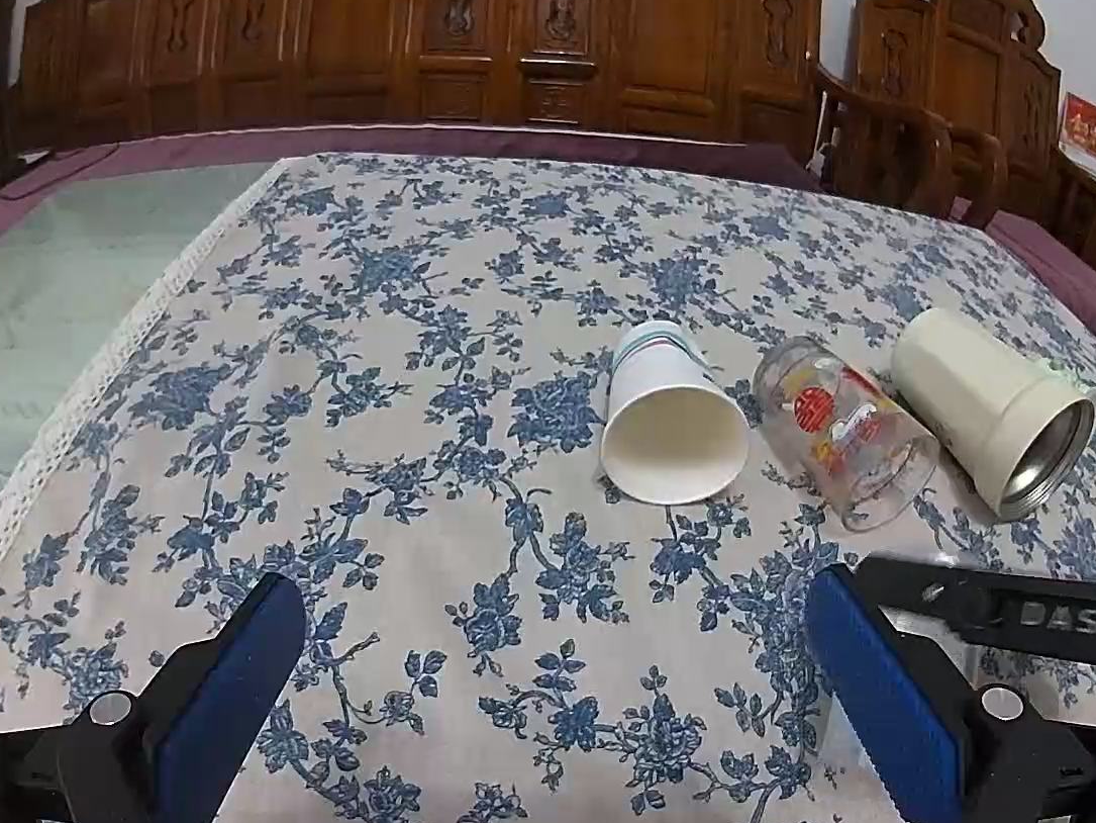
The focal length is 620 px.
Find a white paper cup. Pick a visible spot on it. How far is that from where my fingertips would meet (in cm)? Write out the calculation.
Where the fingertips would meet: at (555, 560), depth ≈ 13.1 cm
White paper cup: at (672, 435), depth ≈ 28.9 cm
Forward = object depth - fingertip depth = 28.9 - 13.1 = 15.8 cm
Right of the fingertips ≈ 5.5 cm
Down from the fingertips ≈ -1.8 cm
Straight-line distance = √(forward² + right² + down²) = √(15.8² + 5.5² + (-1.8)²) = 16.8 cm
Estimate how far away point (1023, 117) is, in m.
1.202
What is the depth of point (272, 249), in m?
0.486
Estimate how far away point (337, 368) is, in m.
0.367
